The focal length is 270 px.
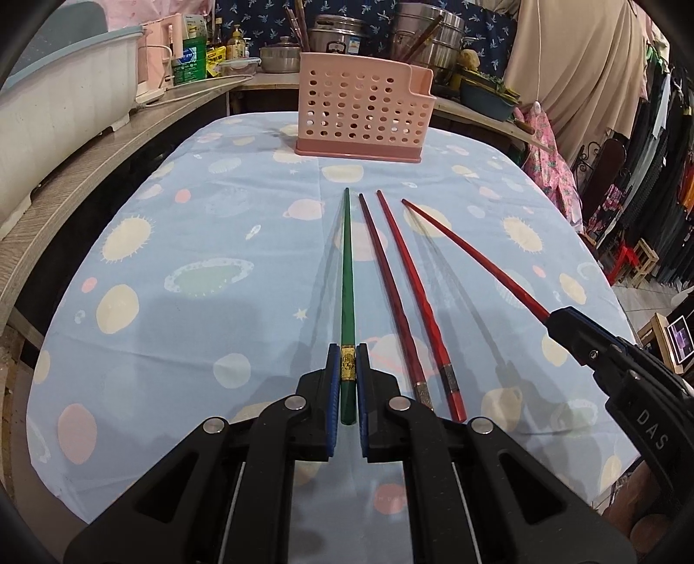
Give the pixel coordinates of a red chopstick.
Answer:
(479, 257)

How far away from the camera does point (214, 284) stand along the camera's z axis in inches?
7.21

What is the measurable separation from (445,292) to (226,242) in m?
0.187

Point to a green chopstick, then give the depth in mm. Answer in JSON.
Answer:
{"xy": [346, 269], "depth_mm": 190}

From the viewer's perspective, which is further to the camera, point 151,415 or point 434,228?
point 434,228

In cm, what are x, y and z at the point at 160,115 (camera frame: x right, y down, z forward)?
(-31.3, -27.7, 29.7)

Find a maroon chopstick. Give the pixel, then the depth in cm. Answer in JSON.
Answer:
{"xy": [386, 282], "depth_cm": 20.1}

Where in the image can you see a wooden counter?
(109, 143)

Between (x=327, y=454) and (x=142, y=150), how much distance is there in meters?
0.690

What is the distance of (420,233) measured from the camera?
0.248 metres

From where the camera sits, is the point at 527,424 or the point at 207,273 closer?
the point at 527,424

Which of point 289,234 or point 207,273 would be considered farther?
point 289,234

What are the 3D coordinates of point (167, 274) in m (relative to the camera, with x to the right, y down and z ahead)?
(-0.147, -0.005, 0.182)

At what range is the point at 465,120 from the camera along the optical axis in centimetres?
71.5

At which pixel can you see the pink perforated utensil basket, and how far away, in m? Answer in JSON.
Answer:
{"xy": [365, 109], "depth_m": 0.289}

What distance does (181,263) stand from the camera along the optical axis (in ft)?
0.626

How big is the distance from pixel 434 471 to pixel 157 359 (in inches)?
6.78

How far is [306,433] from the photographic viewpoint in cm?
7.0

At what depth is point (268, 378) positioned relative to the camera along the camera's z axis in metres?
0.147

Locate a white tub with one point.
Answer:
(57, 113)

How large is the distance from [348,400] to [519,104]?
148.0 cm

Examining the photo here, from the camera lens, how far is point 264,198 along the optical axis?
0.256m

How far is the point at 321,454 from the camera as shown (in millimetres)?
66
